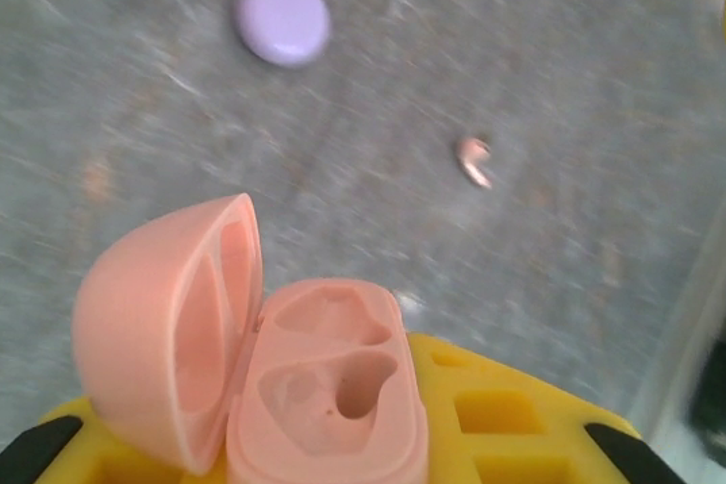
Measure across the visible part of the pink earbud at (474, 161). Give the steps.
True span ≈ 2.8 cm
Endpoints: (473, 138), (475, 183)
Apparent span = √((475 - 473)² + (183 - 138)²) = 45 px
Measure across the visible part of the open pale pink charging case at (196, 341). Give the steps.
True span ≈ 4.1 cm
Endpoints: (73, 341), (406, 341)
Apparent span = 406 - 73 = 333 px
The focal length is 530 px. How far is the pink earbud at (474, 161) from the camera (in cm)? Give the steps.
Depth = focal length · true span / apparent span = 530 · 2.8 / 45 = 33.0 cm
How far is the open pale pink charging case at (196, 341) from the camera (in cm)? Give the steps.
Depth = focal length · true span / apparent span = 530 · 4.1 / 333 = 6.5 cm
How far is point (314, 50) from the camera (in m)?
0.278
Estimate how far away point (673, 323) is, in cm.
42.4
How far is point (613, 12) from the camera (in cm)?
44.5
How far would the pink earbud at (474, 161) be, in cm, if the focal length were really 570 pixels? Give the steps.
Depth = focal length · true span / apparent span = 570 · 2.8 / 45 = 35.5 cm
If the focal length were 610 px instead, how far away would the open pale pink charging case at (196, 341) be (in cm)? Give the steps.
Depth = focal length · true span / apparent span = 610 · 4.1 / 333 = 7.5 cm
